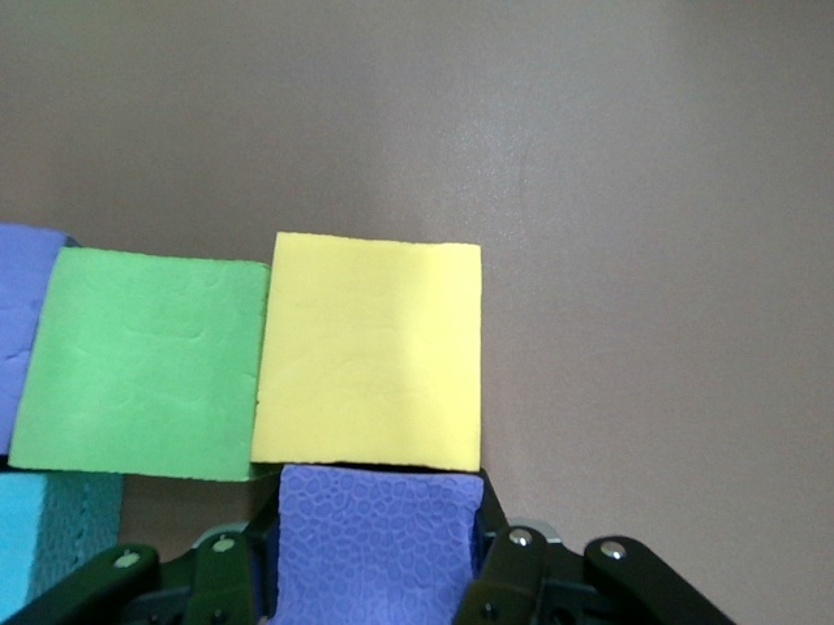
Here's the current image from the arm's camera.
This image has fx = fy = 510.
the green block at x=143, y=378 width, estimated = 5.6 cm.
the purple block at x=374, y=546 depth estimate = 12.4 cm.
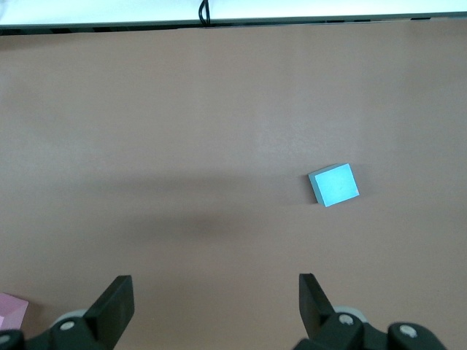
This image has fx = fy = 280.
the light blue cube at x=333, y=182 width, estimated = 6.8 cm.
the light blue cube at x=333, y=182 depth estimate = 48.5 cm.
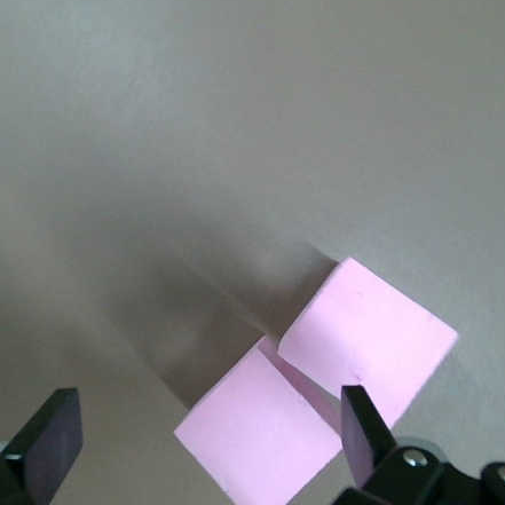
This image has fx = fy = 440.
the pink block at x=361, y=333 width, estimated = 6.5 cm.
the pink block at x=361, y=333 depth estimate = 21.5 cm.
